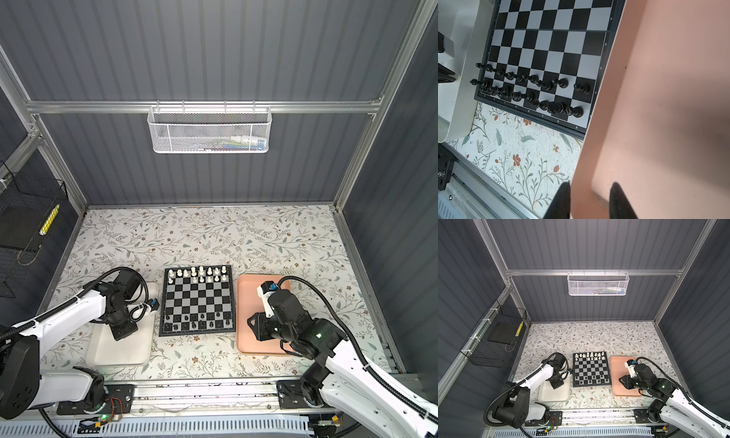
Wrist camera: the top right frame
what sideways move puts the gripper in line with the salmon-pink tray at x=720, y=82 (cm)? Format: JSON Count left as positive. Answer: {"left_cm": -12.6}
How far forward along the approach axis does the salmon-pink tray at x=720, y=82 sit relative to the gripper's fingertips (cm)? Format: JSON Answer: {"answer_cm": 8.4}
